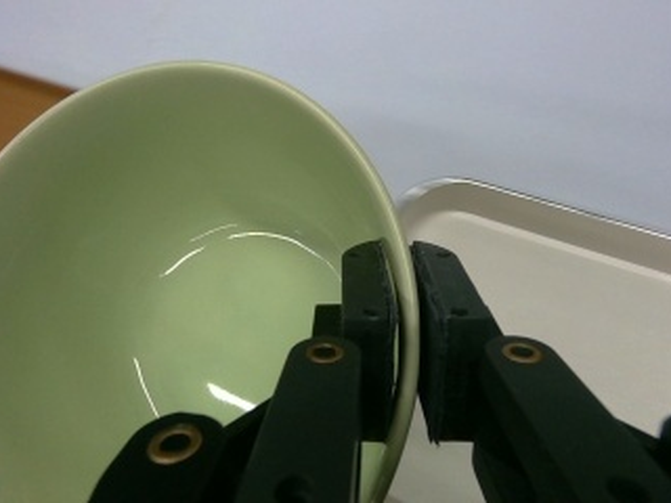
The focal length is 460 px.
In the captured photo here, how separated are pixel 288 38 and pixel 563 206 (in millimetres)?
204

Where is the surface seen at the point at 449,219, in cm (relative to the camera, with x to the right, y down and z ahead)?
(5.6, -1.6, 22.0)

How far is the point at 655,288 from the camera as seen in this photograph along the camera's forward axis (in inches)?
7.30

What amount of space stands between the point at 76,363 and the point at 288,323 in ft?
0.181

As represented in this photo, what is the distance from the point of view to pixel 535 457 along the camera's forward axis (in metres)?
0.052

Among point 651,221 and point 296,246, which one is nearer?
point 296,246

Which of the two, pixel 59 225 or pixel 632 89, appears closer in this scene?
pixel 59 225

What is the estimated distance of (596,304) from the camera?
0.189m

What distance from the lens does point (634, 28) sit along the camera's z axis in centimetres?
24.2

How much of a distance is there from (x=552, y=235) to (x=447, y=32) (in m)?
0.145

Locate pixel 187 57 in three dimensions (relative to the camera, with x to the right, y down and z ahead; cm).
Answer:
(-10.1, -13.3, 31.6)

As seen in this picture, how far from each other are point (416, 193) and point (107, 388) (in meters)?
0.147

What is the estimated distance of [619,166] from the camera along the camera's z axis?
211mm

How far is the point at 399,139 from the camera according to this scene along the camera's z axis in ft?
0.806

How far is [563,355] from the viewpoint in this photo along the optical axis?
0.184 metres

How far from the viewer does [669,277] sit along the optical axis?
0.185 metres
